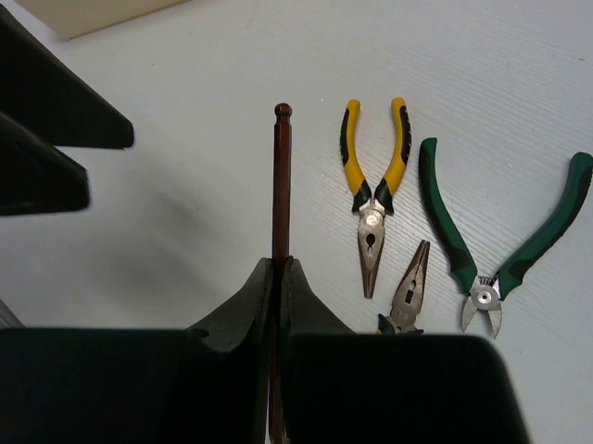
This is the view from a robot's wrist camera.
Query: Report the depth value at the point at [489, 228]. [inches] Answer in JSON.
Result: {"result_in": 10.9}
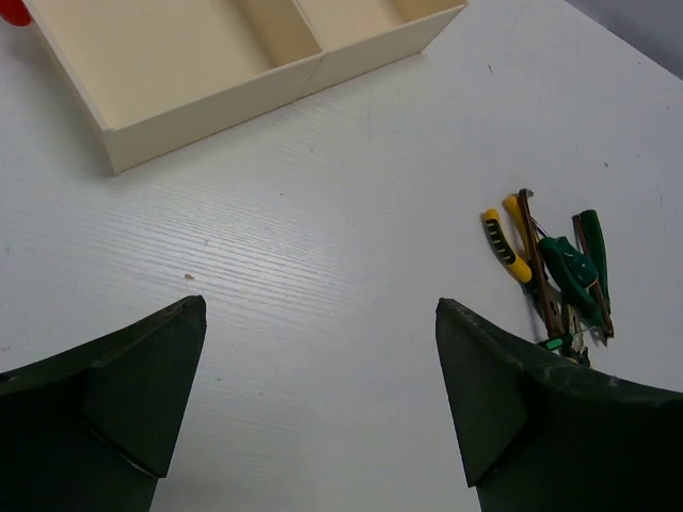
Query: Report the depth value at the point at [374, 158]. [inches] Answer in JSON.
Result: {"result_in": 15.6}
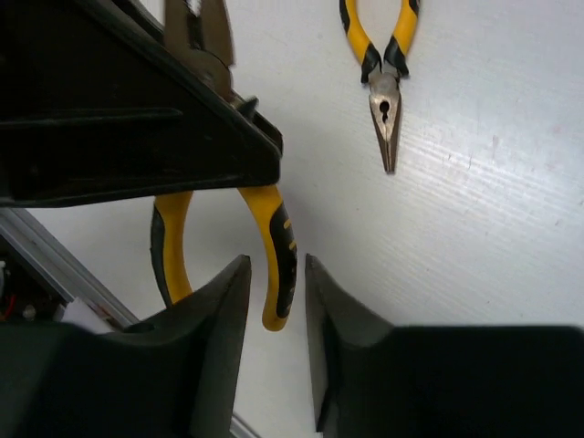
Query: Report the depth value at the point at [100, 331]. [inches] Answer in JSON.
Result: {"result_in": 14.5}
